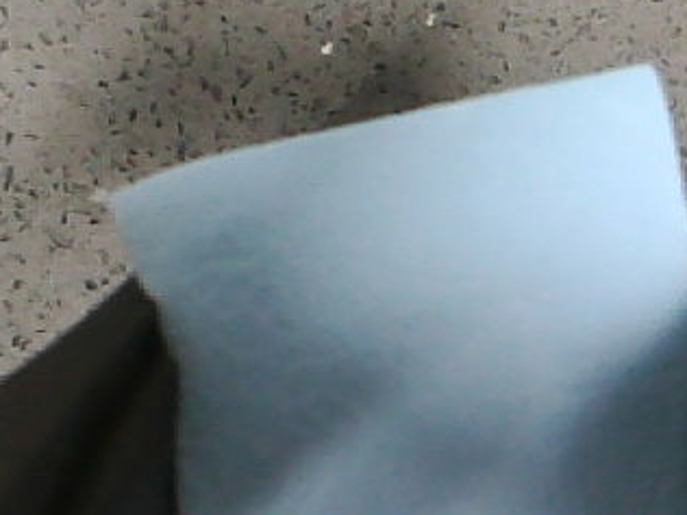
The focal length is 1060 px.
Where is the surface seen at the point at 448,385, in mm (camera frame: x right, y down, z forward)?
(11, 13, 109)

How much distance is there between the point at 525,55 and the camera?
23.6 centimetres

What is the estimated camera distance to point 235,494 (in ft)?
0.364

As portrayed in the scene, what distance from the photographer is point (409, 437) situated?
0.360 ft

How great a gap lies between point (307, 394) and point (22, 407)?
29mm

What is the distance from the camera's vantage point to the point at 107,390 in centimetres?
9.5

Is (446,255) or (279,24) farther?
(279,24)

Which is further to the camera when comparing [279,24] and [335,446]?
[279,24]

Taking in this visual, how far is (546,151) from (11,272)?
156mm

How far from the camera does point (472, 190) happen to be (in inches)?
4.22

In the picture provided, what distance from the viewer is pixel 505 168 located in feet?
0.352

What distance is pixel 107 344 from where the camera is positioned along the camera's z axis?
0.328 ft

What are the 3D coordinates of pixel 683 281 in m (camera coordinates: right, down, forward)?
(0.035, 0.003, 0.108)

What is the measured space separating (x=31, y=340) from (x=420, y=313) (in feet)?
0.482

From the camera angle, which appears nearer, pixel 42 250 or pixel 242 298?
pixel 242 298

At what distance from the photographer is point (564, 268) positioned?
0.108 metres

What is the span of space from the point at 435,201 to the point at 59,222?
145 mm

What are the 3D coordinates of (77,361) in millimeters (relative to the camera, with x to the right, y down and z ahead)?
(-22, 9, 97)

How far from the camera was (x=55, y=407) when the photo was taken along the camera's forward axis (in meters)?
0.090

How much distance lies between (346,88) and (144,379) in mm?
142
